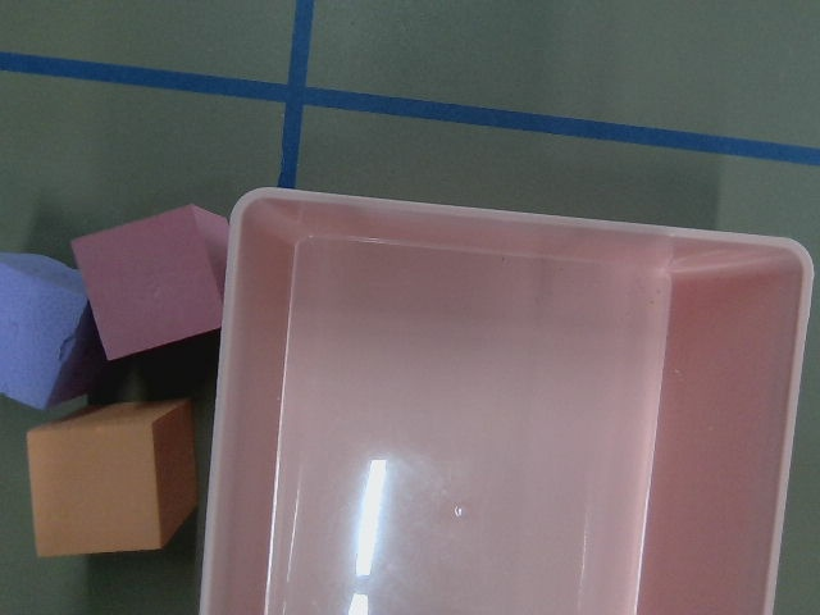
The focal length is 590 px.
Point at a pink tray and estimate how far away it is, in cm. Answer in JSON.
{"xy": [513, 424], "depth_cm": 35.1}
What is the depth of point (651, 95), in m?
0.348
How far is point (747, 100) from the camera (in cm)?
35.0
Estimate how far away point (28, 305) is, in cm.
28.1
